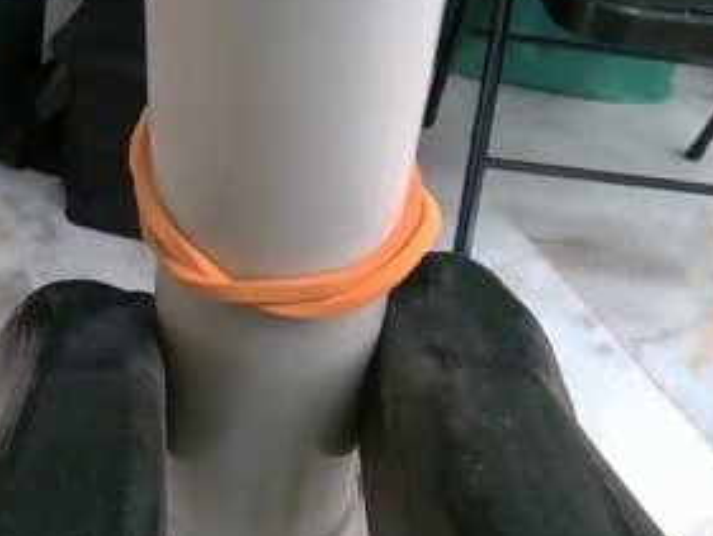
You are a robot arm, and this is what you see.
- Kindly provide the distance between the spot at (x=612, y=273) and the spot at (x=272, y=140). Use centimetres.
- Roughly 129.1 centimetres
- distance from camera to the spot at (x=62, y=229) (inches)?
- Roughly 47.0 inches
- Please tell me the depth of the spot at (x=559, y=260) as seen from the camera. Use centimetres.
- Roughly 132.6 centimetres
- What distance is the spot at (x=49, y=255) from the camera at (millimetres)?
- Roughly 1155 millimetres
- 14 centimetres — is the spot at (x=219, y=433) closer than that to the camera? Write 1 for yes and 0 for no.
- 1
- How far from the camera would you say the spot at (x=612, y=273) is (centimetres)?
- Roughly 132.4 centimetres
